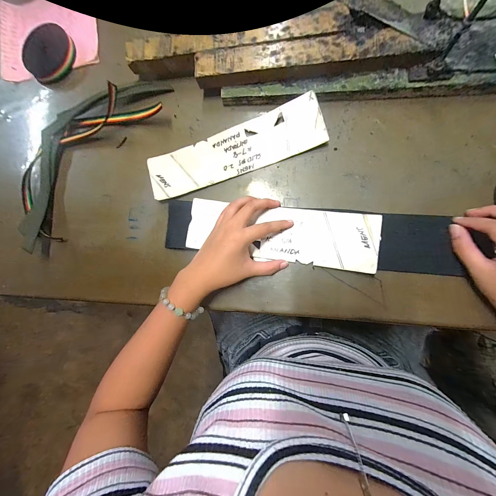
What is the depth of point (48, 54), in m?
0.383
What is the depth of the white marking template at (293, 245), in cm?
30.6
